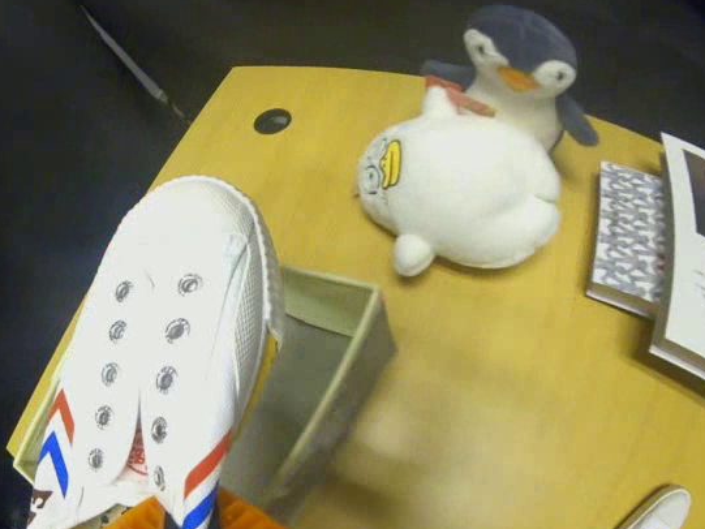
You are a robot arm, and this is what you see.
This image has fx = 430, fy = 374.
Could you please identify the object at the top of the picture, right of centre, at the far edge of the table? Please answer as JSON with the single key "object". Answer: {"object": "plush penguin"}
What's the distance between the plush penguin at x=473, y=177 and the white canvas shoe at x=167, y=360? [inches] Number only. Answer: 11.9
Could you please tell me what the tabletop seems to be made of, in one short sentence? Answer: The tabletop seems to be made of light-coloured wood.
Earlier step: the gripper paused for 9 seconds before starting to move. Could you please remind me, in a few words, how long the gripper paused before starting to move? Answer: 9 seconds
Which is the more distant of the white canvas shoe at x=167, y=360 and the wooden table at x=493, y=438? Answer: wooden table
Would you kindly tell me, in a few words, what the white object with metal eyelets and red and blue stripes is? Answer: A white shoe
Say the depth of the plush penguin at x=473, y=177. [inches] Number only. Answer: 13.6
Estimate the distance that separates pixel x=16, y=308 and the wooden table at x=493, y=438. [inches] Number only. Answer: 37.0
